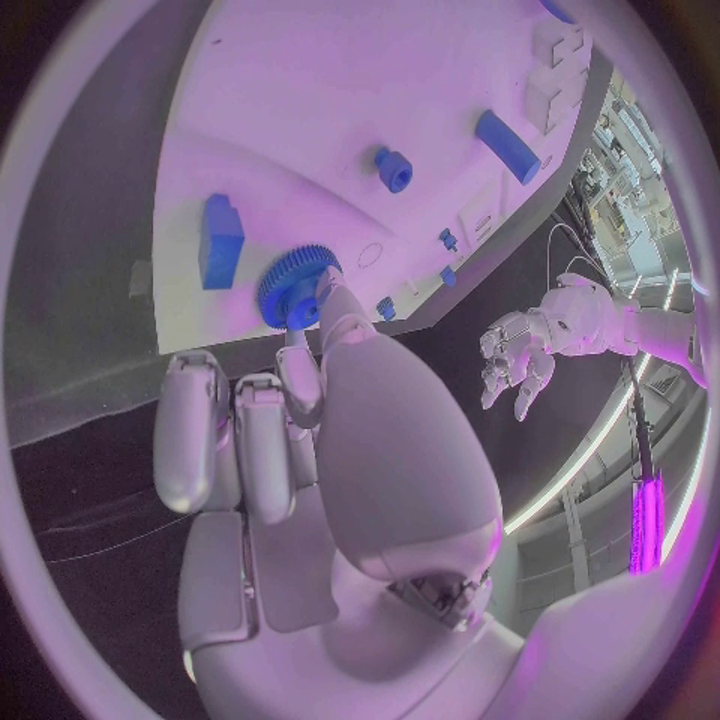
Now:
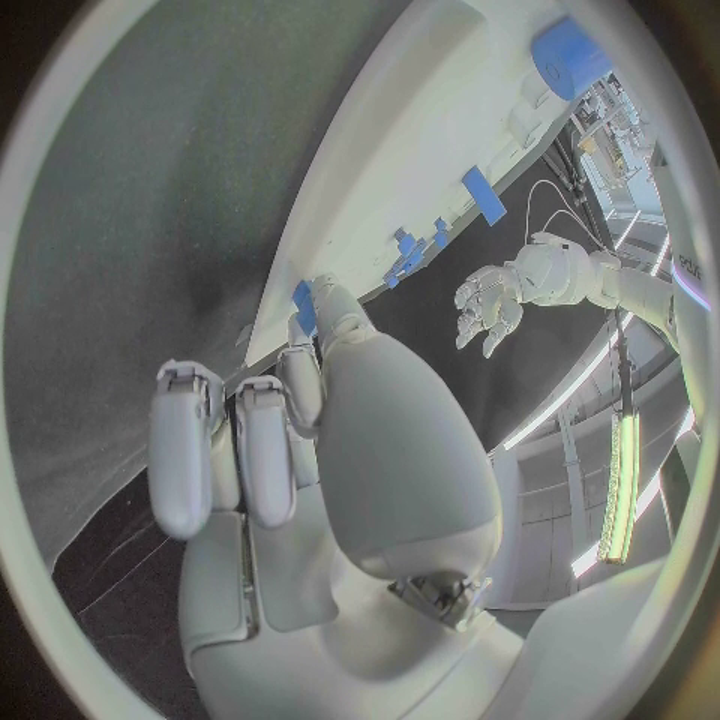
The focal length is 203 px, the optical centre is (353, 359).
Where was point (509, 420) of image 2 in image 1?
[514, 501]
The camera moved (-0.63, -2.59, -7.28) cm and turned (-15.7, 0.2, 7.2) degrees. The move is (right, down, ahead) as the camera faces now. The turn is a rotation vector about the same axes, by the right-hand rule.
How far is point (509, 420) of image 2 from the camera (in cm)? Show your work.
Same point in image 1: (514, 501)
Lens distortion: too large to triangulate
Depth ≈ 105.0 cm
